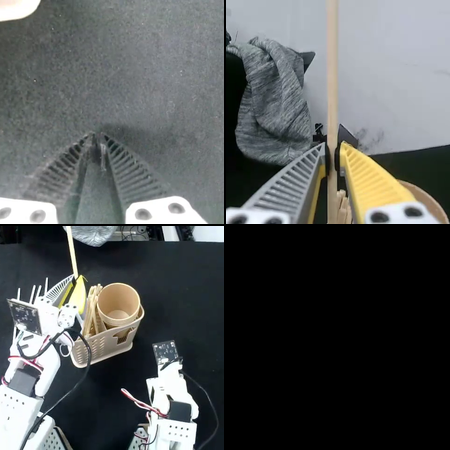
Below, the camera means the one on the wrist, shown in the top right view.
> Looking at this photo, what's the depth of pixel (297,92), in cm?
That's 45.8 centimetres.
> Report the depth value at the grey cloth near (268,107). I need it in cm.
Approximately 46.3 centimetres.
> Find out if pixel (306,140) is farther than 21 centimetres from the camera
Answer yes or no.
yes
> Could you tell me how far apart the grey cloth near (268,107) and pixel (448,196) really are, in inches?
17.0 inches or so.
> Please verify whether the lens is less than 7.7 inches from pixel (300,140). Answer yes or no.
no
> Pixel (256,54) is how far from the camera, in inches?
I'd say 17.5 inches.
